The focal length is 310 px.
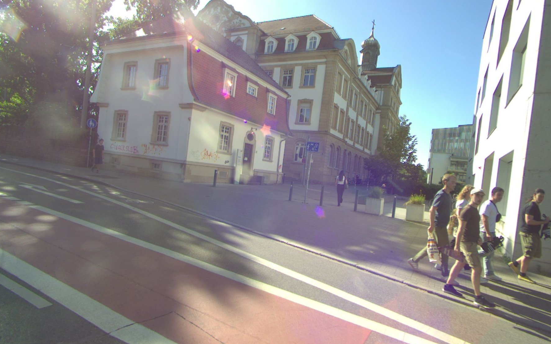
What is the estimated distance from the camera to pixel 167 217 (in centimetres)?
830

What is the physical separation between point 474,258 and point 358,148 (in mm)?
46006

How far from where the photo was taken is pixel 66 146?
21597 mm

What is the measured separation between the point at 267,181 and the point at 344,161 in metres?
22.7

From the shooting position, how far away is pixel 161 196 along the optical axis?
12.3m

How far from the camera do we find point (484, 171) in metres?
14.7

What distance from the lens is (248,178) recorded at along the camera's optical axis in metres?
21.3

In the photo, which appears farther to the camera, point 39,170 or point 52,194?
point 39,170

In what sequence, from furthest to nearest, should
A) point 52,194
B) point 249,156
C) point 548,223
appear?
point 249,156, point 52,194, point 548,223

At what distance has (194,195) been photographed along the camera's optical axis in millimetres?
13309

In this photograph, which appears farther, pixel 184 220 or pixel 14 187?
pixel 14 187

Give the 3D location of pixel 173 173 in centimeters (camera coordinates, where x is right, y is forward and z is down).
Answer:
(-583, 1748, 7)

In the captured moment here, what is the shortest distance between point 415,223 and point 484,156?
750 centimetres

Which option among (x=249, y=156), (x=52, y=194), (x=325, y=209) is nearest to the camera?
(x=52, y=194)

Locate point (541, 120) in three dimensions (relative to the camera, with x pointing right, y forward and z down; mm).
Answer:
(5927, 6729, -1109)

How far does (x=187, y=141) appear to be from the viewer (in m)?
17.2

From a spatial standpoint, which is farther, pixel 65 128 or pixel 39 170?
pixel 65 128

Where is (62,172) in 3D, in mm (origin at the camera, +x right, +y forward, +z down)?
(-11658, 16837, 33)

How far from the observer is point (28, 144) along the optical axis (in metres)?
24.2

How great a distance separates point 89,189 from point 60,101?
61.4ft

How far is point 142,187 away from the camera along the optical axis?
14155mm

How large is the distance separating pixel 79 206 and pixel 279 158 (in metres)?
18.9

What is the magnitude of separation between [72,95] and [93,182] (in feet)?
56.8
